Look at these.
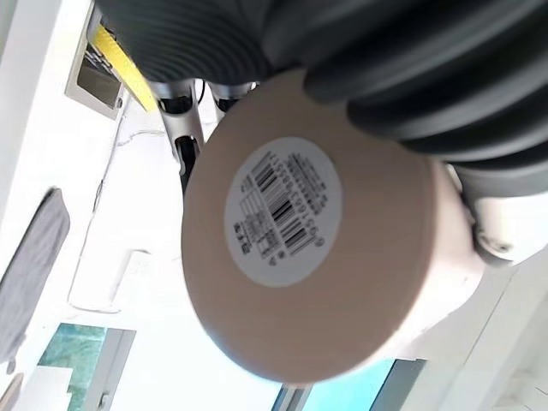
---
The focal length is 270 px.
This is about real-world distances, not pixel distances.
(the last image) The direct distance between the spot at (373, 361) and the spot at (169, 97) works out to twelve centimetres.
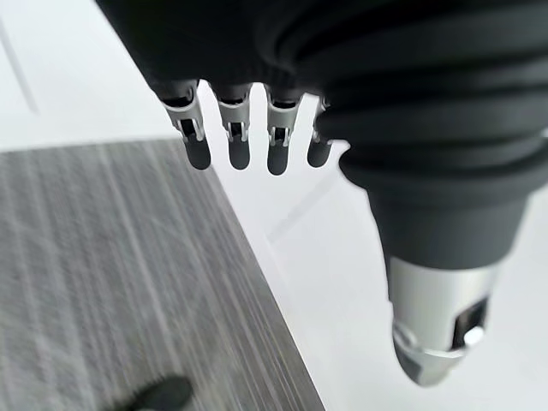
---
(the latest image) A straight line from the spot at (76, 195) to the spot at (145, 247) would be twenty centimetres long.
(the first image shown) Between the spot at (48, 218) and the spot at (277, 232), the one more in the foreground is the spot at (277, 232).
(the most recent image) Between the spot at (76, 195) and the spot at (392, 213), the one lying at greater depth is the spot at (76, 195).
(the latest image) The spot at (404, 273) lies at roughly six centimetres from the camera.
